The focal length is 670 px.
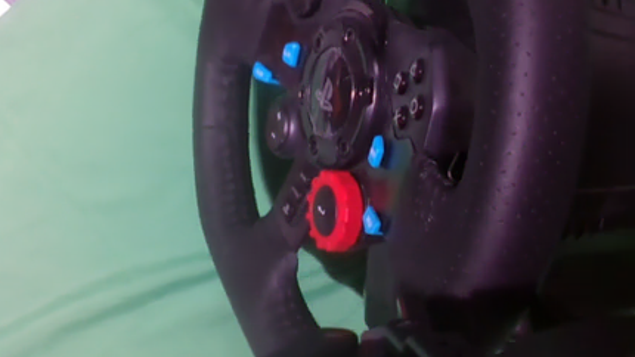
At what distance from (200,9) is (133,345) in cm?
25.2

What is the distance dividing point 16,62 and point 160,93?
11.8cm

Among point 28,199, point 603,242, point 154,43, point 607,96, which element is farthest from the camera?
point 28,199

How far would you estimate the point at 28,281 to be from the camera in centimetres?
53.0

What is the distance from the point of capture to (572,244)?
10.94 inches

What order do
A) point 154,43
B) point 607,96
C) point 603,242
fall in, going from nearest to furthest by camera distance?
1. point 607,96
2. point 603,242
3. point 154,43

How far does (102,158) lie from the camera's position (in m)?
0.51

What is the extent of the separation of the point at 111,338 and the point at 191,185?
0.13 metres

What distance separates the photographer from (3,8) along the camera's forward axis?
52.2 cm

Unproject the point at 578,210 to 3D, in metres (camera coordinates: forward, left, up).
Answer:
(0.269, -0.107, -0.013)

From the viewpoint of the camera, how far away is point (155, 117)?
49.6 centimetres

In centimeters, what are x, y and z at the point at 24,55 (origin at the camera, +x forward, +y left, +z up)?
(51.8, 21.9, 9.3)

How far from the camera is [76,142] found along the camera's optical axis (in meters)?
0.51

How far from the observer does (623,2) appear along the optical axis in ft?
0.89

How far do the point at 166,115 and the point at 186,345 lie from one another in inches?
6.66

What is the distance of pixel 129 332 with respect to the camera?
513 millimetres

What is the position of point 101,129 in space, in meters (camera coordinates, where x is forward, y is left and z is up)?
(0.508, 0.160, 0.037)

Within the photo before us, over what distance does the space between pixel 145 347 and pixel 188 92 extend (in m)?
0.19

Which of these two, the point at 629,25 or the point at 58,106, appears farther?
the point at 58,106

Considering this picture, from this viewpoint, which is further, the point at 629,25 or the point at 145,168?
the point at 145,168

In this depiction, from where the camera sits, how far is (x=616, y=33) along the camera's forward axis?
10.52 inches

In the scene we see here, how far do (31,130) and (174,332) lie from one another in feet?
0.61

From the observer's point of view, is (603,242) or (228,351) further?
(228,351)
